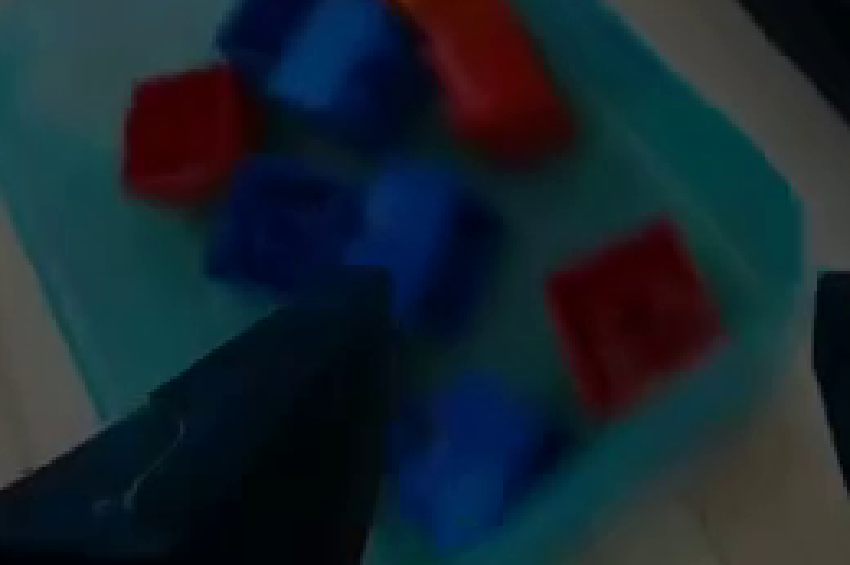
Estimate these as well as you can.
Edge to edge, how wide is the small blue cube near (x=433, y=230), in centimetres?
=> approx. 3.2 centimetres
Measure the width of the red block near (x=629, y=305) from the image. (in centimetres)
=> approx. 3.1 centimetres
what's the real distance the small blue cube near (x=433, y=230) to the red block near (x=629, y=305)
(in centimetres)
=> approx. 4.5 centimetres
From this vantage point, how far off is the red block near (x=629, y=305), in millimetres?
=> approx. 219 millimetres
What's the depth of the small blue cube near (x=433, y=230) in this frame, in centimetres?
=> approx. 23.0 centimetres
